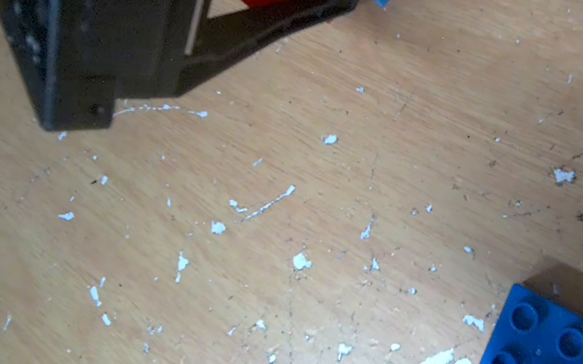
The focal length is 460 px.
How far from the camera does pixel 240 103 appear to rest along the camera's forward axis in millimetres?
245

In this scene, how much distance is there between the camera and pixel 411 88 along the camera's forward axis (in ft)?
0.63

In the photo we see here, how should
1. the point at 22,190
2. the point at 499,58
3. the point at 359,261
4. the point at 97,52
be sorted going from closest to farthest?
the point at 97,52 < the point at 499,58 < the point at 359,261 < the point at 22,190

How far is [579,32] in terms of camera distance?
0.15 m

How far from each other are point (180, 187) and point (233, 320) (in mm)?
71

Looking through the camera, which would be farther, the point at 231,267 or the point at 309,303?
the point at 231,267

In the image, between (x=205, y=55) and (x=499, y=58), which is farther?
(x=499, y=58)

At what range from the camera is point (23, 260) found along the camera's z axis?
31.7 cm

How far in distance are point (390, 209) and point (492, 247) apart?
1.79 inches

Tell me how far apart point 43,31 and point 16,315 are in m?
0.23

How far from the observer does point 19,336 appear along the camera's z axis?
307 millimetres

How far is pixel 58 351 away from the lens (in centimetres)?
28.8

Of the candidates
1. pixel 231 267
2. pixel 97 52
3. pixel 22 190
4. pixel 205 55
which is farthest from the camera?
pixel 22 190

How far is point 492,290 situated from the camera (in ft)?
0.52

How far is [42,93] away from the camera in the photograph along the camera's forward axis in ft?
0.43

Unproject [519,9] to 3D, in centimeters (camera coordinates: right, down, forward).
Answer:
(9.2, -6.6, 17.0)

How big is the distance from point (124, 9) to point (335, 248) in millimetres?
117

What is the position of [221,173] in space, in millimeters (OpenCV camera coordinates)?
(-31, -4, 245)

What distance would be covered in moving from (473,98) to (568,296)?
8.1 centimetres

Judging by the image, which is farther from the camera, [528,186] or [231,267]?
[231,267]

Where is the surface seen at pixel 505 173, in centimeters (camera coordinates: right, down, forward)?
(8.2, -0.3, 16.3)

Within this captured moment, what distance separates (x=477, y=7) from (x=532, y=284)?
10.9 cm

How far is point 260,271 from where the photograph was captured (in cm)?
22.2
